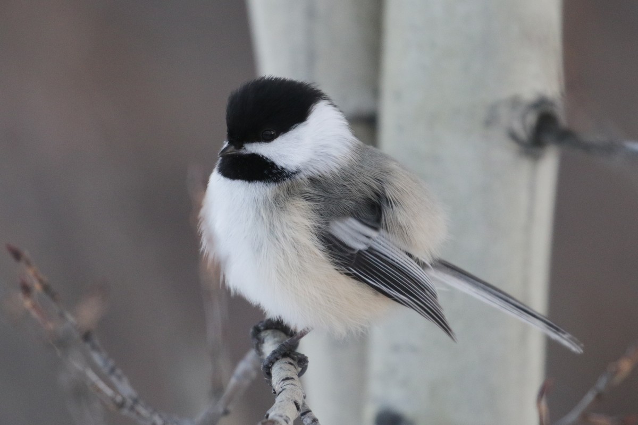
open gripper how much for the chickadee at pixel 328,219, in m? ~0.053 m
